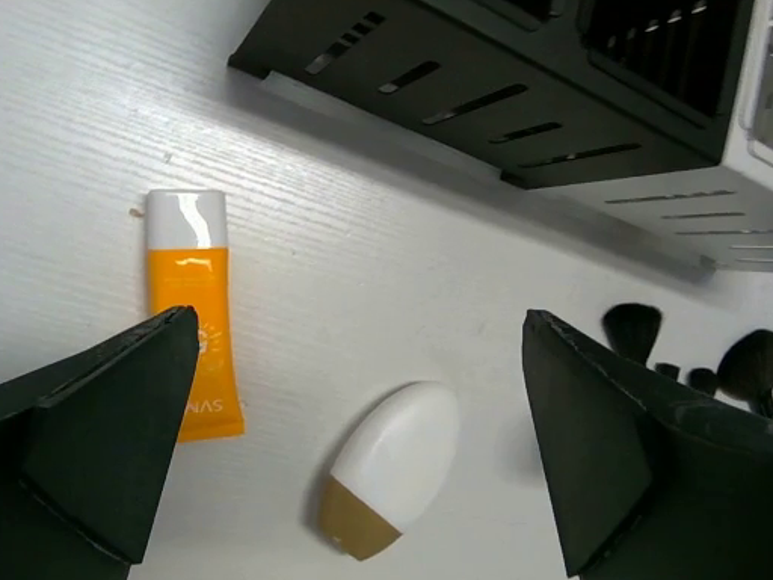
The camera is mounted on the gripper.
Query: How much do the fingers need to go left or right to get in line with the black brush at (749,366)? Use a full sentence.
Result: Taken left-right from the claw, the black brush at (749,366) is located 11.3 inches right.
Query: By how much should the gripper move forward to bring its tips level with the black brush at (749,366)? Use a full sentence.
Result: In the gripper's forward direction, the gap from the tips to the black brush at (749,366) measures 5.4 inches.
